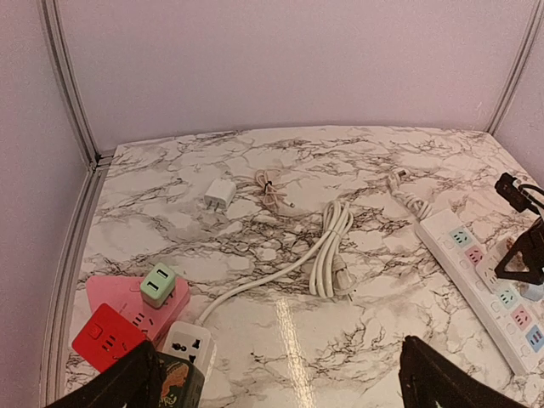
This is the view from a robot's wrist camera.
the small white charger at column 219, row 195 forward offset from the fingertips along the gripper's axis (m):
0.358
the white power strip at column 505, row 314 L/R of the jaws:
right
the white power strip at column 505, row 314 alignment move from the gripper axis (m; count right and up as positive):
[0.335, -0.184]
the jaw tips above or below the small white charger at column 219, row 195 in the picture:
below
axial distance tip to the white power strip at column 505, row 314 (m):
0.159
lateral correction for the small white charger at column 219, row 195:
left
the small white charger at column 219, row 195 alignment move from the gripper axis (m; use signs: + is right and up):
[-0.094, -0.080]
